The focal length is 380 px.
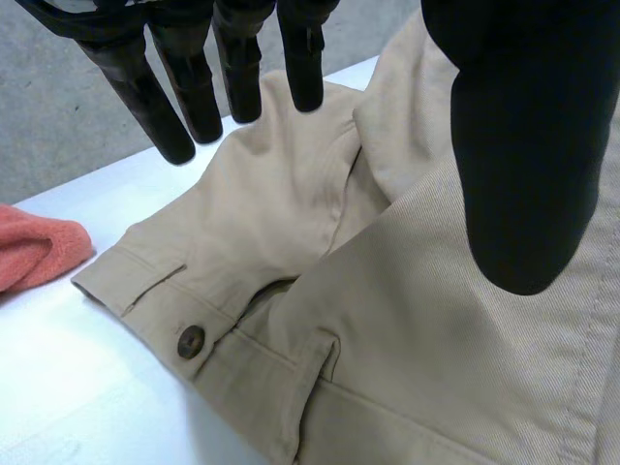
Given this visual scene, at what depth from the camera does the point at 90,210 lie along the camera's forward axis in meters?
0.471

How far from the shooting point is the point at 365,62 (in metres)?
0.787

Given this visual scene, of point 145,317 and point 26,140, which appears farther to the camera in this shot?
point 26,140

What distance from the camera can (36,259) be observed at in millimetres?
330

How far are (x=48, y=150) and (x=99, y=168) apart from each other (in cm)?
7.6

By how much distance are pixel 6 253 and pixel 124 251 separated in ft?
0.351

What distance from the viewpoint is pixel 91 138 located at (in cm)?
63.4

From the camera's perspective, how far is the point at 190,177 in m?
0.478

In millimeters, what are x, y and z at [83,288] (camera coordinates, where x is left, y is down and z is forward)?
(180, 42, 298)

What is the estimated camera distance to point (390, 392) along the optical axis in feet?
0.563

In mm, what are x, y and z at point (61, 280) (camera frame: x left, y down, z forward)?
(218, 39, 330)

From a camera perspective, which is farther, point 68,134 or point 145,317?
point 68,134

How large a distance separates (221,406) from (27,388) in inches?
5.33

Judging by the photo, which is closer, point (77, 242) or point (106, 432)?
point (106, 432)

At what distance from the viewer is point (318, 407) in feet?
0.589

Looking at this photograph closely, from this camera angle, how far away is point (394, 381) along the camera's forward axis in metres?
0.173

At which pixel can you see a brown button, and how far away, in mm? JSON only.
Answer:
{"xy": [191, 341], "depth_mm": 233}

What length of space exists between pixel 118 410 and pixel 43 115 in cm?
56.5

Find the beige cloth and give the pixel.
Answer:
(387,321)
